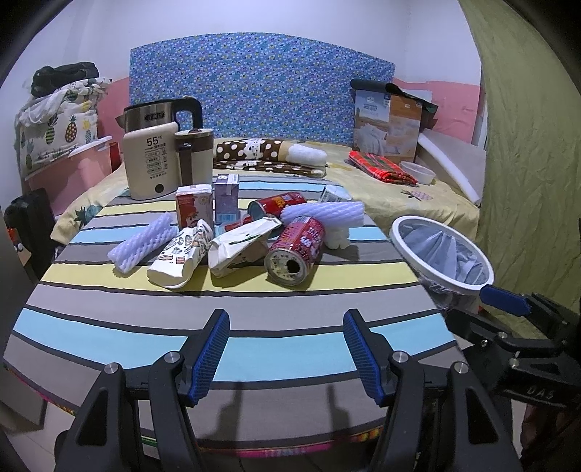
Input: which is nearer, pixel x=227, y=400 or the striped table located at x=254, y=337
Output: Pixel x=227, y=400.
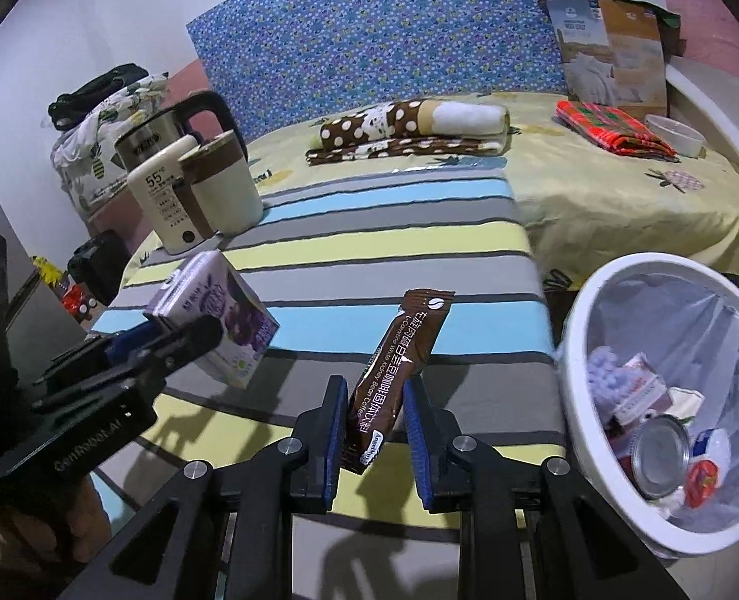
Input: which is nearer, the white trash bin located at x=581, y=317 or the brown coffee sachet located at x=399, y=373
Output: The brown coffee sachet.
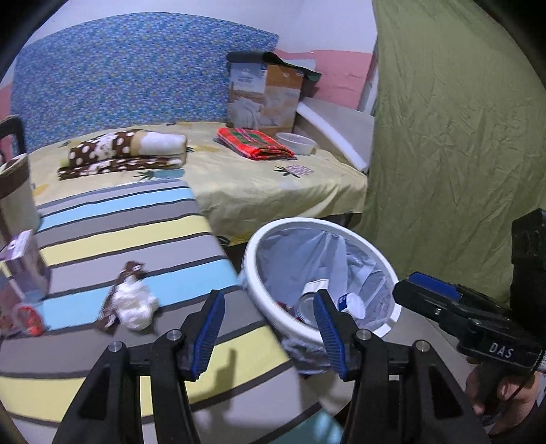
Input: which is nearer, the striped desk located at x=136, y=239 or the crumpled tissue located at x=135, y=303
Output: The crumpled tissue.
